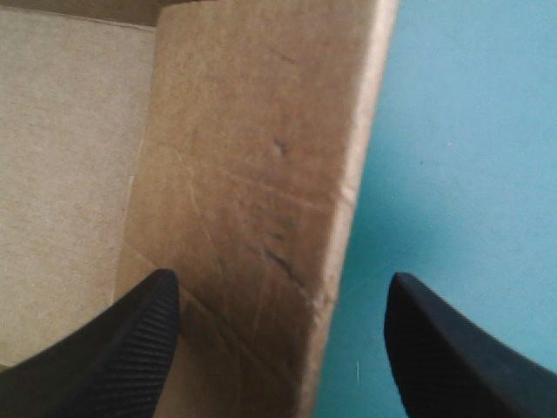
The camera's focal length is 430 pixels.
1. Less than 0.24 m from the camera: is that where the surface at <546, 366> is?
Yes.
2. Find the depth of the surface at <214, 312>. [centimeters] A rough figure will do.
12 cm.
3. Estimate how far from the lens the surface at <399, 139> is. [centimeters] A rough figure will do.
18 cm.
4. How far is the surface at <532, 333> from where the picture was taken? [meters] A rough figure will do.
0.17 m.
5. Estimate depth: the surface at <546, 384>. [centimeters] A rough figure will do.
7 cm.
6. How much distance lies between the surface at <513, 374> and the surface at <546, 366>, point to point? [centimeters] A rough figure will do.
12 cm.
